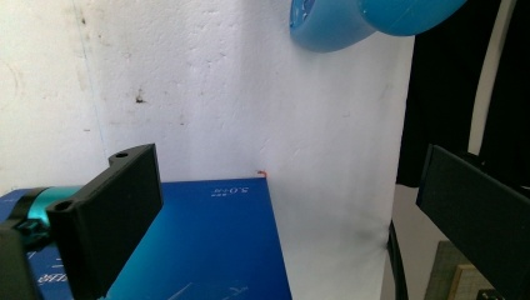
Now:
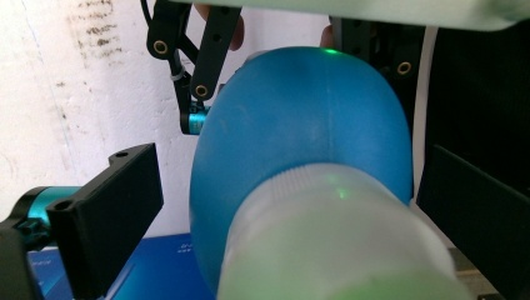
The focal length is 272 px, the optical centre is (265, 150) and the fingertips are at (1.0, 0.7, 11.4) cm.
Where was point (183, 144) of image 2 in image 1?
[224, 70]
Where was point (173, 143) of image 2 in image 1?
[212, 67]
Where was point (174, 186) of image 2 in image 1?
[208, 122]
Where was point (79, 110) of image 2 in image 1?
[102, 15]
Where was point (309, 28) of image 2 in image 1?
out of view
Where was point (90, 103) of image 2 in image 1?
[117, 6]
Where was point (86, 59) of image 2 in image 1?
out of view
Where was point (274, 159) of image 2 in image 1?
out of view
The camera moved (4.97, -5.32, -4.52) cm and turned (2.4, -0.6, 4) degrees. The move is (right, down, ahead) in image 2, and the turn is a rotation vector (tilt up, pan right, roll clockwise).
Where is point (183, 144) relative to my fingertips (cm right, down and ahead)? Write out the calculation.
In image 1: (224, 70)
Lens distortion: small
With the camera's turn undone = (224, 70) rotated by (-2.4, 0.6, -4) degrees = (222, 85)
Shift in y = 85 - 144 = -59 px
Pixels from centre = 85 - 150 = -65 px
Depth = (focal length * move down - pixels from centre * move ahead) / shift = (272 * (-5.32) - (-65) * (-4.52)) / (-59) = (-1447.04 - 293.8) / (-59) = -1740.84 / (-59) = 29.5 cm
Right of the camera = (x - centre x) * depth / focal length = (183 - 265) * 29.5 / 272 = -8.9 cm
Down from the camera = (y - centre y) * depth / focal length = (144 - 150) * 29.5 / 272 = -0.7 cm
Offset = (right, down, depth) - fingertips = (-8.9, -0.7, 29.5) - (1.0, 0.7, 11.4) = (-9.9, -1.4, 18.1) cm
Between the fingers? no
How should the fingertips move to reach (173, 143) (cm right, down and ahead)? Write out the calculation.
In image 1: (212, 67)
Lens distortion: small
With the camera's turn undone = (212, 67) rotated by (-2.4, 0.6, -4) degrees = (210, 83)
Shift in y = 83 - 143 = -60 px
Pixels from centre = 83 - 150 = -67 px
Depth = (focal length * move down - pixels from centre * move ahead) / shift = (272 * (-5.32) - (-67) * (-4.52)) / (-60) = (-1447.04 - 302.84) / (-60) = -1749.88 / (-60) = 29.2 cm
Right of the camera = (x - centre x) * depth / focal length = (173 - 265) * 29.2 / 272 = -9.9 cm
Down from the camera = (y - centre y) * depth / focal length = (143 - 150) * 29.2 / 272 = -0.8 cm
Offset = (right, down, depth) - fingertips = (-9.9, -0.8, 29.2) - (1.0, 0.7, 11.4) = (-10.9, -1.5, 17.8) cm
Between the fingers? no
